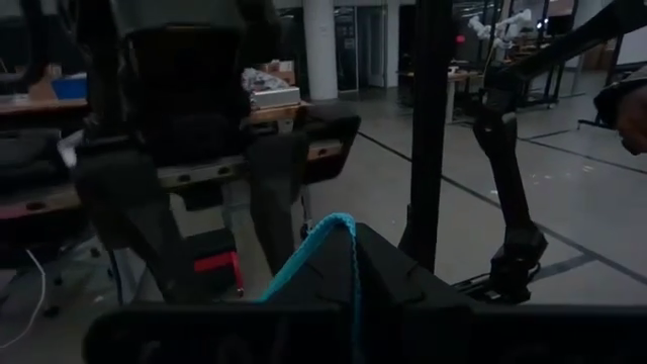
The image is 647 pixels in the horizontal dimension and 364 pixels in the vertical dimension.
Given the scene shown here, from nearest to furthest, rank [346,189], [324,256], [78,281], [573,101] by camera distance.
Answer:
1. [324,256]
2. [78,281]
3. [346,189]
4. [573,101]

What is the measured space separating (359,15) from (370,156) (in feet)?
11.344

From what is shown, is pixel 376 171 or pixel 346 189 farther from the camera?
pixel 376 171

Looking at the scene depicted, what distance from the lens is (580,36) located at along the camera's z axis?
0.535 metres

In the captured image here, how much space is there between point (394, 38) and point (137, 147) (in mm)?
6960

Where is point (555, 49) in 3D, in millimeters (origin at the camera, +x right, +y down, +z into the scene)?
(406, -240, 572)

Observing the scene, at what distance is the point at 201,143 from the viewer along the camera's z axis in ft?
0.554

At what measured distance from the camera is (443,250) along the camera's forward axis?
226.9 cm

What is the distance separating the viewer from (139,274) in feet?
7.163

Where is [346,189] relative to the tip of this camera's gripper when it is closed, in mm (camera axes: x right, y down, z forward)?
(191, 26, 3147)

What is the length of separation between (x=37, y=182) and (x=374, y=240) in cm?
14.7

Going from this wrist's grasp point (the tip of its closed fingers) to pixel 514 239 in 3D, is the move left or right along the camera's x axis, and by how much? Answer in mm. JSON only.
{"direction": "right", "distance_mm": 357}

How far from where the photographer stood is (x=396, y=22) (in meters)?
6.257

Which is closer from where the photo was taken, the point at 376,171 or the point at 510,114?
the point at 510,114

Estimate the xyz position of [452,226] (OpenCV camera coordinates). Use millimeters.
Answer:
(982, 326, 2535)

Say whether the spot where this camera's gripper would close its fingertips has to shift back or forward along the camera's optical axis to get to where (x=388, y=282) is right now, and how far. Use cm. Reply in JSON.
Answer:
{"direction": "back", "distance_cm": 4.3}

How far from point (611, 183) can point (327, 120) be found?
3.827m

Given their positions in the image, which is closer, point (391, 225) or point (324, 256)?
point (324, 256)

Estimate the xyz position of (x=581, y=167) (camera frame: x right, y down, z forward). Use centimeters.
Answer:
(265.2, -18.3, 335.5)

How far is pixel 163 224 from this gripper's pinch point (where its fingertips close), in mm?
82

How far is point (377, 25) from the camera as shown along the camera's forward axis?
619.9 centimetres

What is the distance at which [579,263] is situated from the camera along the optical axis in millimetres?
2026

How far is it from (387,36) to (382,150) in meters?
3.143

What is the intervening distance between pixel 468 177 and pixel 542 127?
2.248 metres

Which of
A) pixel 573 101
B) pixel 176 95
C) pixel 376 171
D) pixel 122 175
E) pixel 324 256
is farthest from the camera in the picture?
pixel 573 101

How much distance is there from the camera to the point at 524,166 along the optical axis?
349.2 cm

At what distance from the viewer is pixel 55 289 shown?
2.162 meters
